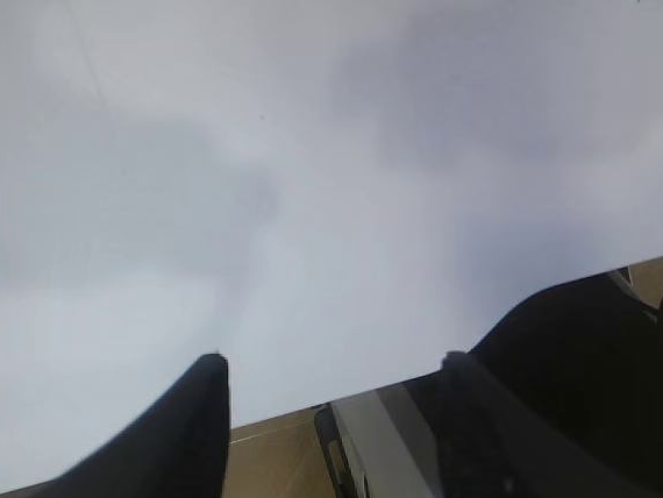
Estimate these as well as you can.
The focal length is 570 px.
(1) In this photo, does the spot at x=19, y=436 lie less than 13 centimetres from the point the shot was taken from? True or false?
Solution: false
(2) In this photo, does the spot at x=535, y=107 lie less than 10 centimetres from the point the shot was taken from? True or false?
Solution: false
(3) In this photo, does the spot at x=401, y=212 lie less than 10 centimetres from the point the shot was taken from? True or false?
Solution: false
